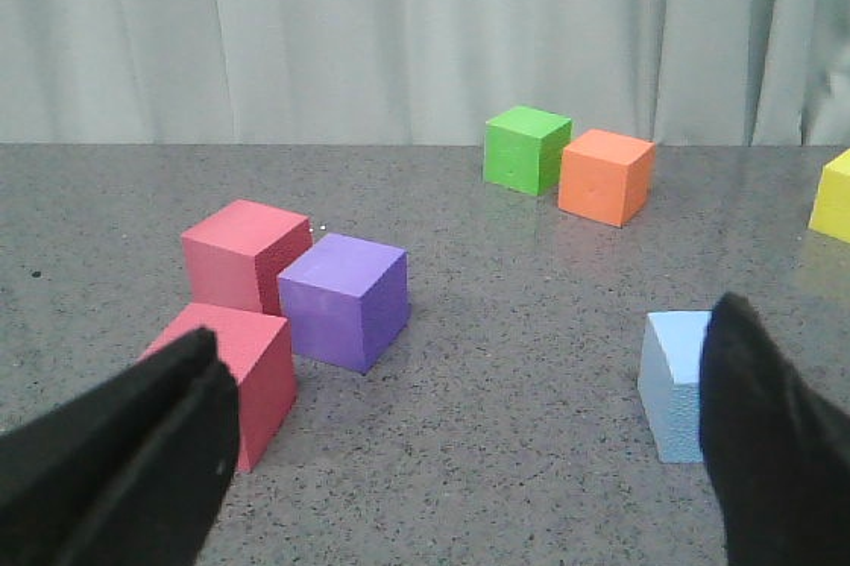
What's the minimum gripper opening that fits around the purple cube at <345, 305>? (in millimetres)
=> 90 millimetres.
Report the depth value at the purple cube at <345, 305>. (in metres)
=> 0.454 metres.
